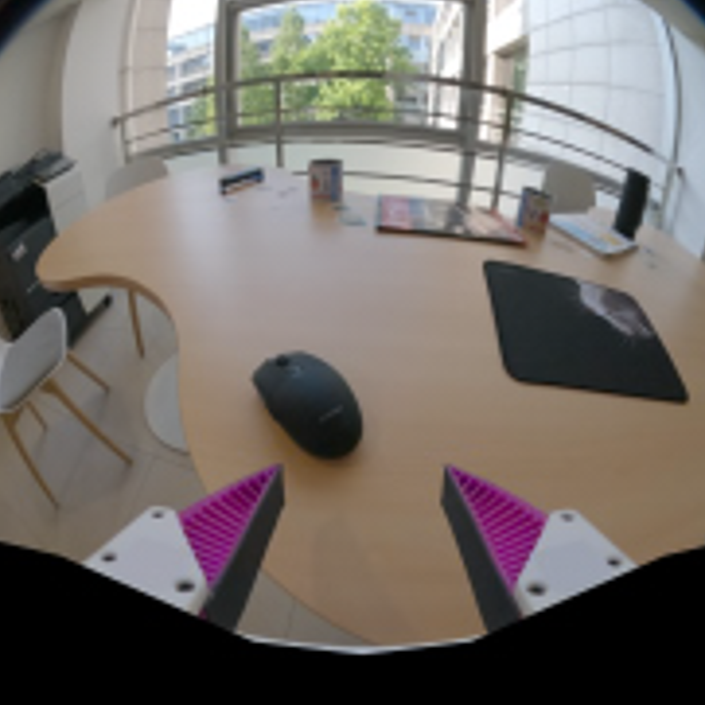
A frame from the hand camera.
For this photo, is the point at 601,492 or the black mouse mat @ 578,325 closer to the camera? Answer n/a if you can't see it.
point at 601,492
Judging from the image, how far is the point at 173,449 from the point at 383,208? I need it in cm. Number only.
104.1
Give the pixel coordinates of any cup. Answer n/a if you can't see it.
325,181
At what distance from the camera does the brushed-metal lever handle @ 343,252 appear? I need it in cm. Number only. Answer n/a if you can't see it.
n/a
Depth estimate for the point at 457,216, please. I need it in cm. Number only.
60.6
